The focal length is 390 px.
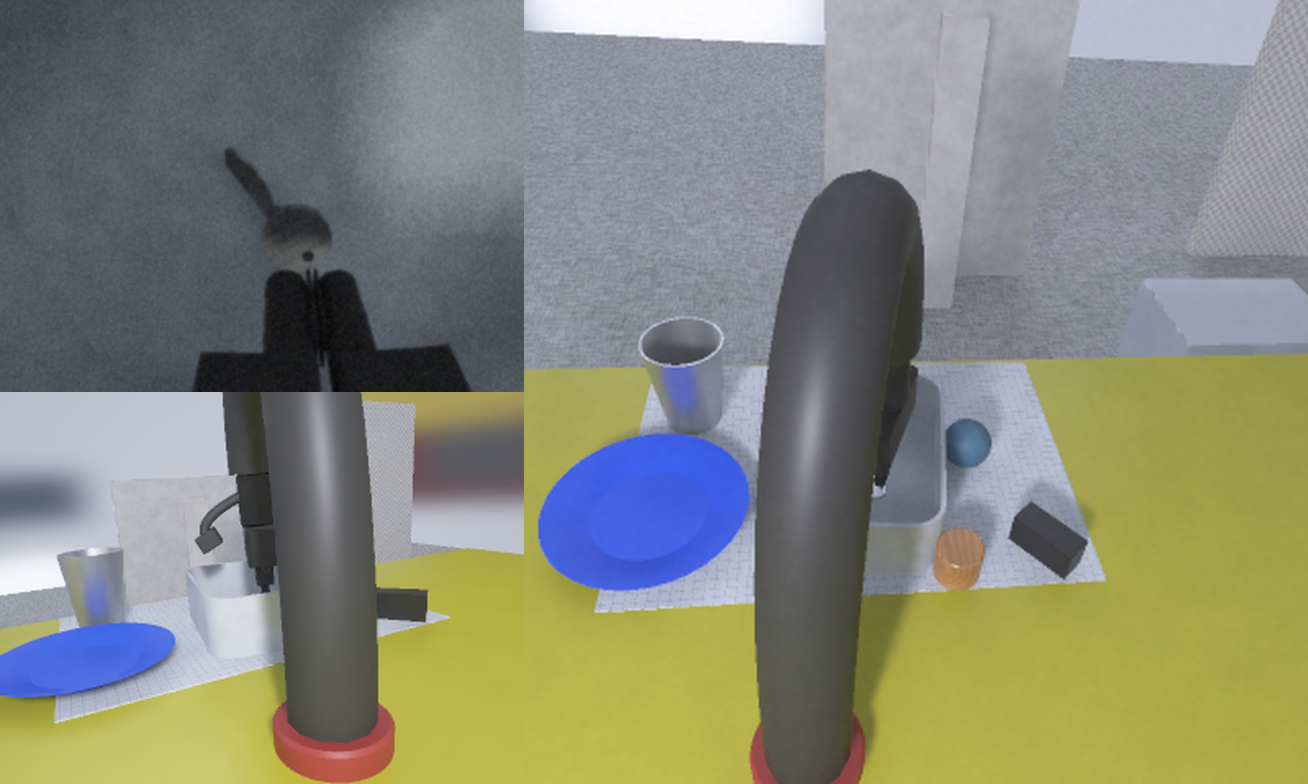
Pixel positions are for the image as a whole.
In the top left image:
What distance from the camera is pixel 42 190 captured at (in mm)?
120

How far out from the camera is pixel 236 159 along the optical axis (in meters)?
0.112

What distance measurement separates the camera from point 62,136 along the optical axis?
0.112 meters

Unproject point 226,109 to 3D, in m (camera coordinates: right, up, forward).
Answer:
(-0.010, 0.025, 0.109)

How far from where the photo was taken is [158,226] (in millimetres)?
124

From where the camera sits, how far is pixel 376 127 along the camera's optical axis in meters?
0.110

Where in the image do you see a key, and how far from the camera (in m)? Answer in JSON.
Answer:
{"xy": [284, 222], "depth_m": 0.119}

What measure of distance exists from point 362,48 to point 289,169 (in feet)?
0.136

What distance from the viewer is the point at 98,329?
14.3cm

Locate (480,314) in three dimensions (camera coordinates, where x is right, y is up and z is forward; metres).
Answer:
(0.089, -0.047, 0.137)

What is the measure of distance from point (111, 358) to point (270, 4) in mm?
148

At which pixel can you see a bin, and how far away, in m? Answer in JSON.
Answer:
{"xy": [347, 91], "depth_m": 0.106}

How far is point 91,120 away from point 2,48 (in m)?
0.040

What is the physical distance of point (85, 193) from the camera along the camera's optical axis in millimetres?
120

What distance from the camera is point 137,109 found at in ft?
0.359
